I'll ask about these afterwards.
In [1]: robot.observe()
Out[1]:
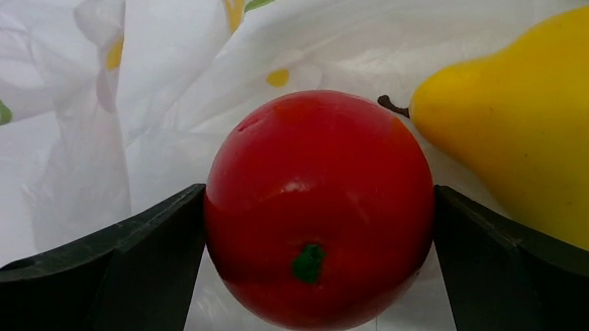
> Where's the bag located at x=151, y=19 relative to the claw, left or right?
The lateral correction needed for the bag located at x=151, y=19 is to the left.
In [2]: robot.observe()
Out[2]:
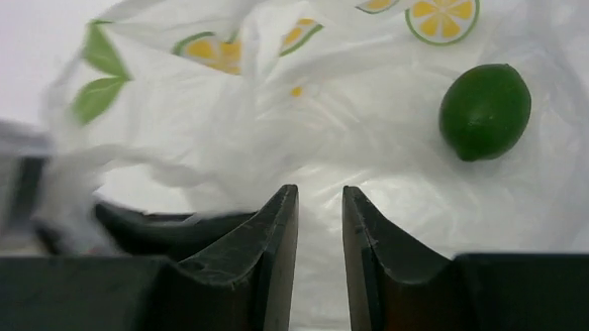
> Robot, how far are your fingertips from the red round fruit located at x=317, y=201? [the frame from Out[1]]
Distance from the fingertips to the red round fruit located at x=317, y=201: 5.2cm.
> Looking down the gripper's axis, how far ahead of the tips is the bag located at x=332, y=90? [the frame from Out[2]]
The bag located at x=332, y=90 lies ahead of the gripper tips, along the gripper axis, by 19.6cm.
